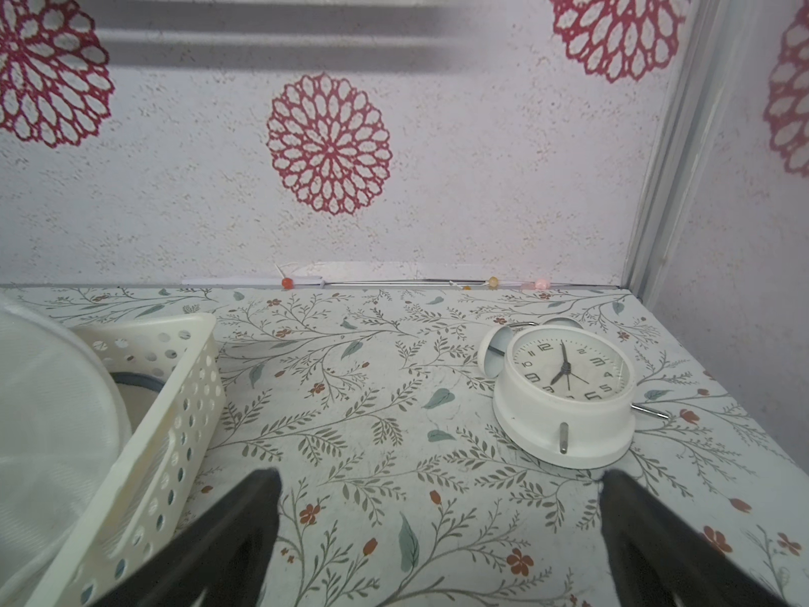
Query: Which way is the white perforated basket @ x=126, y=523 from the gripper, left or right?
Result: Left
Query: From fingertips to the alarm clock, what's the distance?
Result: Roughly 21.6 centimetres
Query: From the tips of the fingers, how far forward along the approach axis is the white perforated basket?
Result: Roughly 4.6 centimetres
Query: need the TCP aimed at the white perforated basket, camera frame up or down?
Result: Down
